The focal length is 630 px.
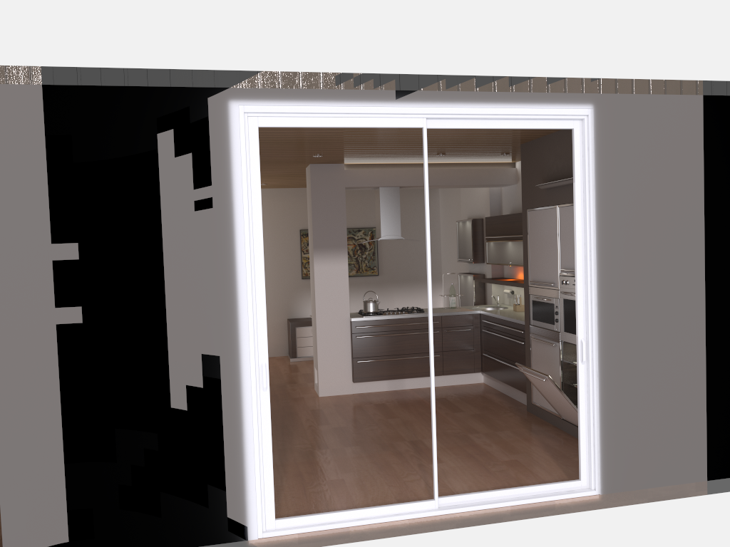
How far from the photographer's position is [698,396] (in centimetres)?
443

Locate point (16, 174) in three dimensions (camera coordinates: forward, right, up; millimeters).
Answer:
(3468, -1914, 542)

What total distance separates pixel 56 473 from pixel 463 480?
272 centimetres

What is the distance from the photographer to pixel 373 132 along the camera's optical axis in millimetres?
5325

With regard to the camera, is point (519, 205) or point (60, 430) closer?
point (60, 430)

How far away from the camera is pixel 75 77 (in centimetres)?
351

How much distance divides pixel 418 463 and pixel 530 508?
42.5 inches

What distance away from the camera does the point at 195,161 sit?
3663mm

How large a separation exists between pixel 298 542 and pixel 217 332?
1386 millimetres

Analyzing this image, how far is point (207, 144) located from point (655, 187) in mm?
2962

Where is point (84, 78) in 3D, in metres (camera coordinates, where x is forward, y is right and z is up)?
(3.52, -1.56, 1.09)

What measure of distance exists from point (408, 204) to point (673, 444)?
6724 mm

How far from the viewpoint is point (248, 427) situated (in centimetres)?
378

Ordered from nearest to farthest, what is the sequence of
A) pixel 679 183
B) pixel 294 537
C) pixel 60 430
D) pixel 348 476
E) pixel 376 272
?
pixel 60 430 → pixel 294 537 → pixel 679 183 → pixel 348 476 → pixel 376 272

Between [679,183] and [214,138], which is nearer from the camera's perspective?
[214,138]

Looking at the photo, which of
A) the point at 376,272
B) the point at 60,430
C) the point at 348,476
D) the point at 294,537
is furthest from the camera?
the point at 376,272

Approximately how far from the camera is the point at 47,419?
11.6 ft

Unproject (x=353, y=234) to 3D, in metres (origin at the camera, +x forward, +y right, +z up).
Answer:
(10.35, -0.19, 0.64)

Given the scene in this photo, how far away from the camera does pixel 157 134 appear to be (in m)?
3.61

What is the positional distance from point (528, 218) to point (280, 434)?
319 cm

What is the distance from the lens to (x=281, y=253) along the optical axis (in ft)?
33.3

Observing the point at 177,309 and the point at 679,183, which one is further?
the point at 679,183

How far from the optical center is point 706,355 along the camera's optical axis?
443 cm
